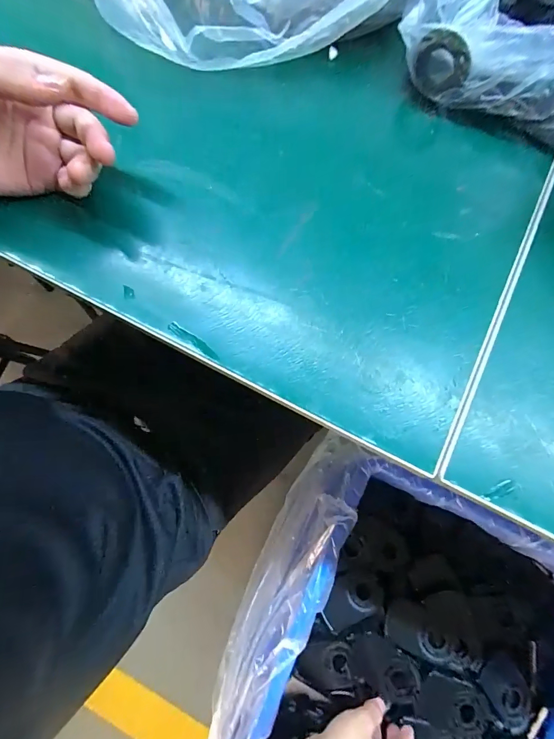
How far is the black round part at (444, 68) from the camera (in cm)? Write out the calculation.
Edge pixels: (435, 28), (435, 99)
Physical size ≈ 5.3 cm
Size in pixels = 99 − 28 = 71 px
Focal length ≈ 350 px
Distance = focal length × physical size / size in pixels = 350 × 5.3 / 71 = 26.1 cm
